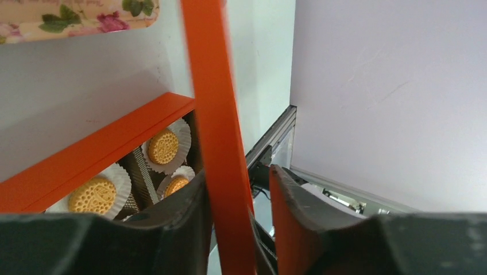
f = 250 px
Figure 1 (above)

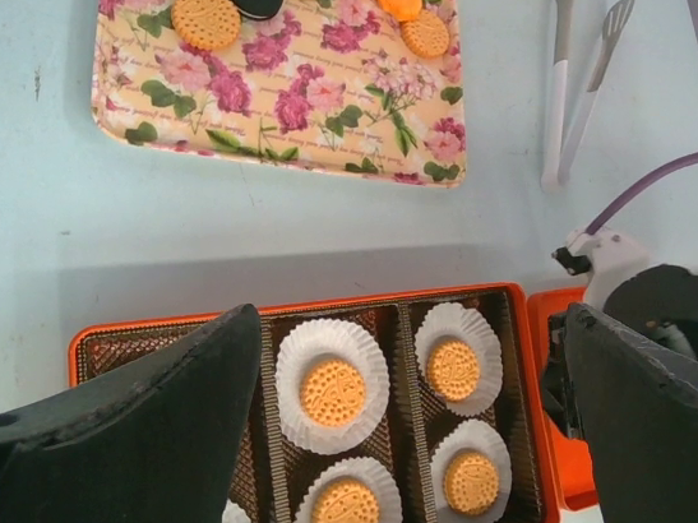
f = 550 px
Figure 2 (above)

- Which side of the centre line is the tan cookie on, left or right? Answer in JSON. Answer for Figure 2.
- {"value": "right"}
